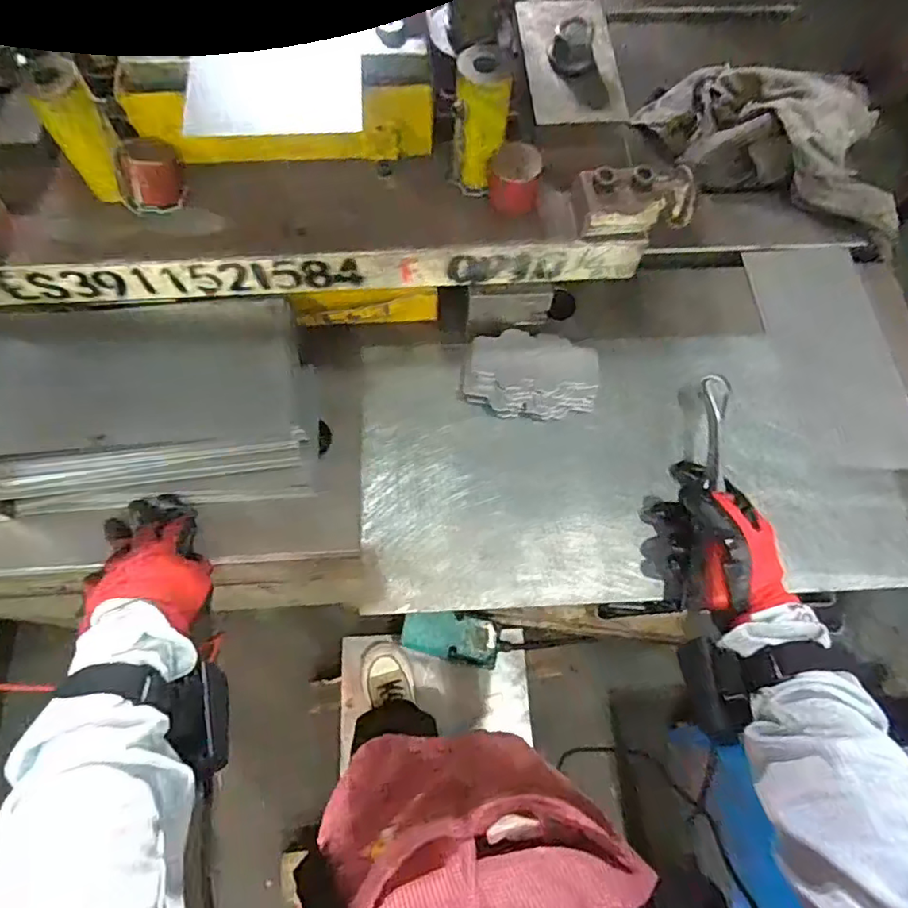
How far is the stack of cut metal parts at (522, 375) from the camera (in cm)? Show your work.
Opposite edges: (462, 370), (599, 380)
True size ≈ 13.0 cm
Size in pixels = √((599 - 462)² + (380 - 370)²) = 137 px
Focal length ≈ 590 px
Distance = focal length · true size / size in pixels = 590 · 13.0 / 137 = 56.0 cm
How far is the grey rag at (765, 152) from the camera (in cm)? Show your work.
Opposite edges: (630, 121), (900, 218)
True size ≈ 31.4 cm
Size in pixels = √((900 - 630)² + (218 - 121)²) = 287 px
Distance = focal length · true size / size in pixels = 590 · 31.4 / 287 = 64.6 cm
